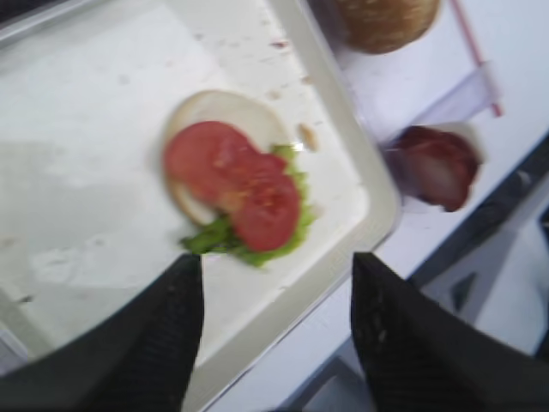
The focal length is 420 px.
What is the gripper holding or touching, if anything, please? Nothing
Please tell me the depth of the spot at <301, 163> as seen from the camera. Answer in m. Format: JSON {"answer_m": 0.302}
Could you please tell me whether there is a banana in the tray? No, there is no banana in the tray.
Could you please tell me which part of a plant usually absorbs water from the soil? The roots usually absorb water from the soil.
Judge whether the spot at <238, 160> lies more than 0.2 m away from the camera. Format: JSON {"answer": true}
The tray at pixel <343, 128> is how far from the spot at <238, 160>, in m? Format: JSON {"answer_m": 0.099}
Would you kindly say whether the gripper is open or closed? The gripper is open.
What depth would a depth sensor at the camera report for the tray at pixel <343, 128>, in m? Format: JSON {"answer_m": 0.311}
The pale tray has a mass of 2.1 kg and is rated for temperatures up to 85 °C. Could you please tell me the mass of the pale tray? The pale tray has a mass of 2.1 kg.
